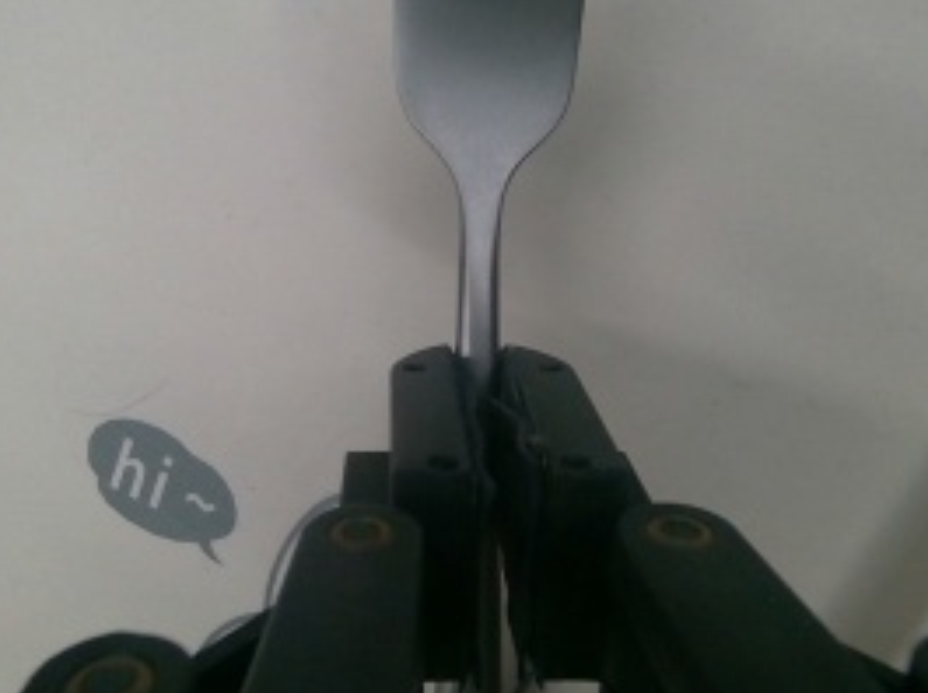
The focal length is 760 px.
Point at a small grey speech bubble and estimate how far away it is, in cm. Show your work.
Pixel: (162, 488)
Edge pixels: (141, 526), (182, 445)
Span in pixels = √((182 − 141)² + (526 − 445)²) = 91 px
Actual span ≈ 1.8 cm
Depth = focal length × actual span / span in pixels = 760 × 1.8 / 91 = 15.0 cm
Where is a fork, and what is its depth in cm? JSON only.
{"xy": [488, 12], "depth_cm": 8.8}
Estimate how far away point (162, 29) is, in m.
0.14
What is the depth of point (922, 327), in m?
0.11
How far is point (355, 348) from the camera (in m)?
0.13
